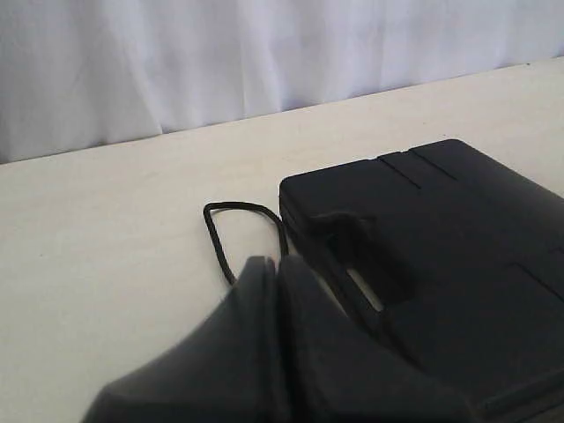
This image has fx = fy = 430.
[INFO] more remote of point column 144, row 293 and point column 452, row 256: Point column 144, row 293.
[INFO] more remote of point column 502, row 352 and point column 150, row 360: Point column 150, row 360.
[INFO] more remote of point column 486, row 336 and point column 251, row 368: Point column 486, row 336.
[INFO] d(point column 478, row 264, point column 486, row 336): 7.2 centimeters.
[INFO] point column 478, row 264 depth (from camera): 31.8 centimeters.
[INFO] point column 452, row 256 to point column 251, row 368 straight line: 29.5 centimeters.
